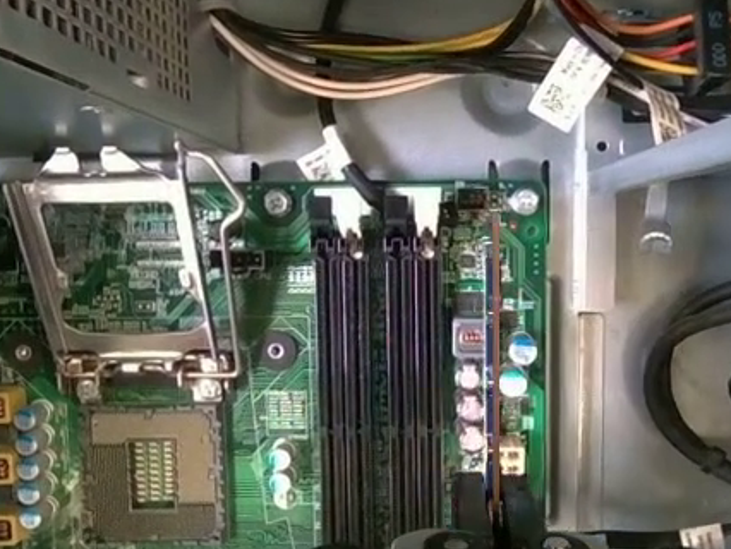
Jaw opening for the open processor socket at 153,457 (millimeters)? Approx. 40 mm
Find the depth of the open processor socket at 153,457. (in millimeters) Approx. 202 mm
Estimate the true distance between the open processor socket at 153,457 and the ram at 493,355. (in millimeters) Approx. 106 mm
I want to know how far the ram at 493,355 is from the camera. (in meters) Approx. 0.195 m
